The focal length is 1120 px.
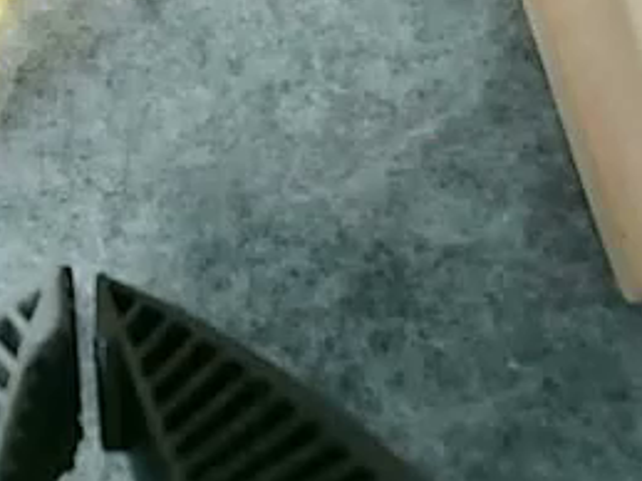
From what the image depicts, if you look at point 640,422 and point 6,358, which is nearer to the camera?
point 6,358

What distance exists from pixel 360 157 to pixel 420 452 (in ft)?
0.129

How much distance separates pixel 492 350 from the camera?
15.1 centimetres

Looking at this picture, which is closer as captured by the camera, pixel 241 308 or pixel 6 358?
pixel 6 358

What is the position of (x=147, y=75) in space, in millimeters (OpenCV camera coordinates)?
(-25, -23, 157)

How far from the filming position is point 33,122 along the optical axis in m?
0.156

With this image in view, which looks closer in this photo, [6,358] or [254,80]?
[6,358]

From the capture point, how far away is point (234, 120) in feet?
0.510

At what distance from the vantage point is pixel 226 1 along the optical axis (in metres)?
0.158

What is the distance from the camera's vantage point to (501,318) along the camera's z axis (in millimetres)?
151

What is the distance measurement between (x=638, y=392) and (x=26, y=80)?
9.3cm

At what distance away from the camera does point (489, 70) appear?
15.6 centimetres

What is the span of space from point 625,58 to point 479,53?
0.063 ft

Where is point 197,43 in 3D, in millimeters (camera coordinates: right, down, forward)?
(-18, -28, 157)

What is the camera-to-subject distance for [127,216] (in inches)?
6.05

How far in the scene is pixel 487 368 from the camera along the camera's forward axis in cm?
15.0

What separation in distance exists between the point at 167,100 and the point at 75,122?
0.53 inches

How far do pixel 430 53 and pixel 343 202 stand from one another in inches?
0.96

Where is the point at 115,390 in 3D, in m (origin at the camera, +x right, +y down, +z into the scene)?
(-0.021, 0.015, 0.116)

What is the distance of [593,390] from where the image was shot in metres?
0.150

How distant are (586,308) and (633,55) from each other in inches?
1.33
